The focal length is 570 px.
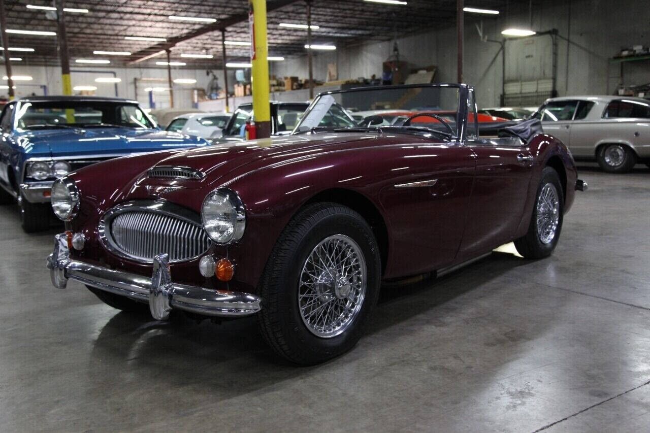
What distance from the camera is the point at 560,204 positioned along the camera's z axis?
447cm

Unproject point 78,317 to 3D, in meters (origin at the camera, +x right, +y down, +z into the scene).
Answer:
(-1.45, 0.59, 3.36)

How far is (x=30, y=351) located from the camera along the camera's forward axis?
2.86 metres

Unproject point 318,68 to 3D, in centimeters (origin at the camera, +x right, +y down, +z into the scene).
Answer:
(-35, -817, 3156)

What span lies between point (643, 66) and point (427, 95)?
15144mm

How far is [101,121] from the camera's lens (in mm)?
6605

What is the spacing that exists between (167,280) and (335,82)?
67.6 ft

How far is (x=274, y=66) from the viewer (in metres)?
35.9

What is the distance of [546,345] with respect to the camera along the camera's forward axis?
8.98 ft

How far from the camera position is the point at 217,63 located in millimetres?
35719

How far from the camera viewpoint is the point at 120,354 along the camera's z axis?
2.78 m

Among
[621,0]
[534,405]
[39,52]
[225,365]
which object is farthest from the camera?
[39,52]

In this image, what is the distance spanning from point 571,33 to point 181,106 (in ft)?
86.1

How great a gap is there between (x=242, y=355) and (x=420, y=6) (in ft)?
64.0

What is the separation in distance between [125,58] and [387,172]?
3355cm

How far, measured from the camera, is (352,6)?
66.3 feet

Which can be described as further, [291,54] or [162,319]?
[291,54]

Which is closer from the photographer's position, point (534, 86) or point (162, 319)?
point (162, 319)

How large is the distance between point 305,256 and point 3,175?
220 inches

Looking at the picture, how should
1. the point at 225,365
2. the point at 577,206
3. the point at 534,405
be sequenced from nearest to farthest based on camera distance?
the point at 534,405 < the point at 225,365 < the point at 577,206

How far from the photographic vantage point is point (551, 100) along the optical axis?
451 inches

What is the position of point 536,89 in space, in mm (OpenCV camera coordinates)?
(7284, -4372, 19656)

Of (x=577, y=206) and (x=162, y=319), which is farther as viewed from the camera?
(x=577, y=206)
